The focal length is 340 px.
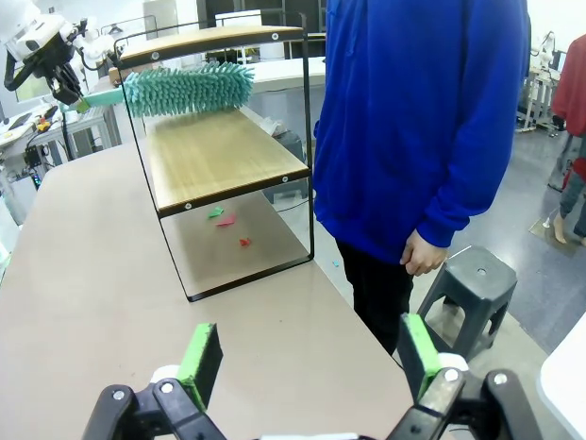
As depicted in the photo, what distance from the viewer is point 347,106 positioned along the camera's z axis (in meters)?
0.57

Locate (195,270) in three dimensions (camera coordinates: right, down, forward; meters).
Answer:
(-0.159, 0.082, 0.536)

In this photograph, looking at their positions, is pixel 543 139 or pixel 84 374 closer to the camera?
pixel 84 374

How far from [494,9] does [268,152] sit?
0.39 m

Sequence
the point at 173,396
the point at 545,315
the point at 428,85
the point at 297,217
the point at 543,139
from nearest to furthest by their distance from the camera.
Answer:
the point at 173,396 < the point at 428,85 < the point at 545,315 < the point at 297,217 < the point at 543,139

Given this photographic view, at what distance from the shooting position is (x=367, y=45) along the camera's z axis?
1.593ft

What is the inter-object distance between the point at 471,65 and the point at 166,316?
1.844 ft

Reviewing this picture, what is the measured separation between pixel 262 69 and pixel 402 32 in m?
1.80

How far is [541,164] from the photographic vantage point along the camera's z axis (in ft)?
8.88

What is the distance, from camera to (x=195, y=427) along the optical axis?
7.6 cm

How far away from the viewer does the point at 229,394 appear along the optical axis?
1.173ft

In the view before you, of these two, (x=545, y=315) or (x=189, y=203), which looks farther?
(x=545, y=315)

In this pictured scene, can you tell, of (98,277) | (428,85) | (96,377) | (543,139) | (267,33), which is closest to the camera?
(267,33)

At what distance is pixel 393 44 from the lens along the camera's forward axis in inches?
17.48

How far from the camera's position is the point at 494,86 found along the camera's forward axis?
1.259 ft

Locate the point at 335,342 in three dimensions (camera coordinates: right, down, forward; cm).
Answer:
(5.5, 15.7, 41.5)

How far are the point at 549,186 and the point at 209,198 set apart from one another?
307.9 cm

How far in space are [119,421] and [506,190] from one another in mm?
2865

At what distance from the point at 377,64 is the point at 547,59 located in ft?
14.36

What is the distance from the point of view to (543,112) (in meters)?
3.51

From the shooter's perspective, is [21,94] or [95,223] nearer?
[95,223]

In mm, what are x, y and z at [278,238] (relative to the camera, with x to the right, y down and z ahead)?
(-25, 32, 599)

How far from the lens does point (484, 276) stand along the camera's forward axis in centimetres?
107.1
